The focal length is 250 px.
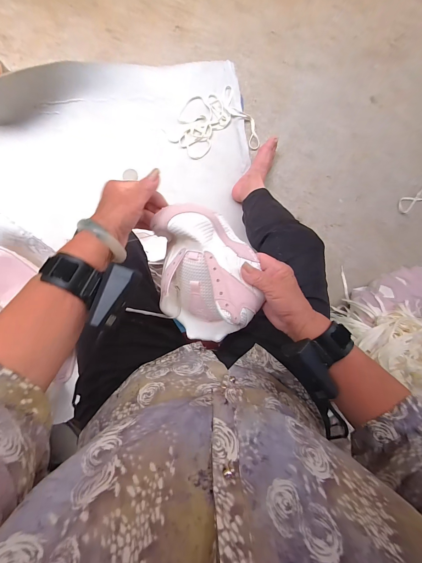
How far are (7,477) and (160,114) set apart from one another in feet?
2.918

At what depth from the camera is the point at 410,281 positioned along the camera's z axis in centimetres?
73.3

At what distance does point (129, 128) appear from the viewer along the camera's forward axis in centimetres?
79.2

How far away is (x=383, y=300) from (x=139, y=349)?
67.2cm

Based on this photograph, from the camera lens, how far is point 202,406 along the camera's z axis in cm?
21.9

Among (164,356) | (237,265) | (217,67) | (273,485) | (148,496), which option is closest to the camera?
(148,496)

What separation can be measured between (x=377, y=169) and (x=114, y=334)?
947mm

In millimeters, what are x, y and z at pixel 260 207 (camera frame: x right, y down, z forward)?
(120, -182, 616)

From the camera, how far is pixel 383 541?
16.7 cm

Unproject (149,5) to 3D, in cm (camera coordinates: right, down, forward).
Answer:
(-19.3, -87.0, 79.6)

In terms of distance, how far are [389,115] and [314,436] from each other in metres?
1.023

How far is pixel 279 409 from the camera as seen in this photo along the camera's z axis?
0.914 feet

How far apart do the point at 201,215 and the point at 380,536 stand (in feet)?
1.080

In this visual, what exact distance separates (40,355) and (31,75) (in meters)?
0.852

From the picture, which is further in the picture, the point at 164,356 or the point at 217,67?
the point at 217,67

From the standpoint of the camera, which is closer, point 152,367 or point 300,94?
point 152,367

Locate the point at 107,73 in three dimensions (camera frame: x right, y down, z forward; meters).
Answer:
(-0.298, -0.600, 0.726)

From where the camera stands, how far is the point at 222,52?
0.807 metres

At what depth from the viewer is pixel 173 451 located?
181 mm

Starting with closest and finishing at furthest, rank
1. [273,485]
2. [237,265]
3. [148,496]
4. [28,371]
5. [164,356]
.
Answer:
[148,496] → [273,485] → [28,371] → [237,265] → [164,356]

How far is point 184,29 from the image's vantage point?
2.623 feet

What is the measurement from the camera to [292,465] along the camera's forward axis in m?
0.194
